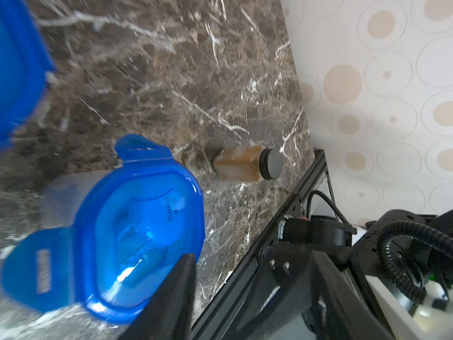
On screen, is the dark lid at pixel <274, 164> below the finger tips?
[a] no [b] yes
a
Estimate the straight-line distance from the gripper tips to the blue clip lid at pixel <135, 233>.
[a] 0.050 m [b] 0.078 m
b
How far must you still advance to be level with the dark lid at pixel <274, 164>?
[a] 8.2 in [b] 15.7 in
a
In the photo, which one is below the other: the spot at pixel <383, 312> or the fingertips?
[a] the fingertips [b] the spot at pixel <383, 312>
b
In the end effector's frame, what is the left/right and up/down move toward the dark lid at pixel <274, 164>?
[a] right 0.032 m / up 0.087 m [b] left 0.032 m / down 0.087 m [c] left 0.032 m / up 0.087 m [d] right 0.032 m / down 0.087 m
d
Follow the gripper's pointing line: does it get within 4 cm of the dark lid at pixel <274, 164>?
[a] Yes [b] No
b
